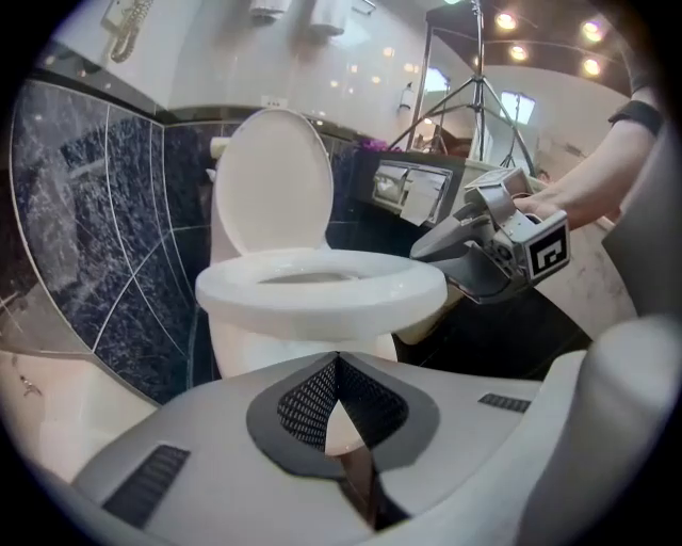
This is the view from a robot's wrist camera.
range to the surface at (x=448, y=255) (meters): 0.177
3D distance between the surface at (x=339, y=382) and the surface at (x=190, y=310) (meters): 0.867
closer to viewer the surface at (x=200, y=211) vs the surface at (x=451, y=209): surface at (x=451, y=209)
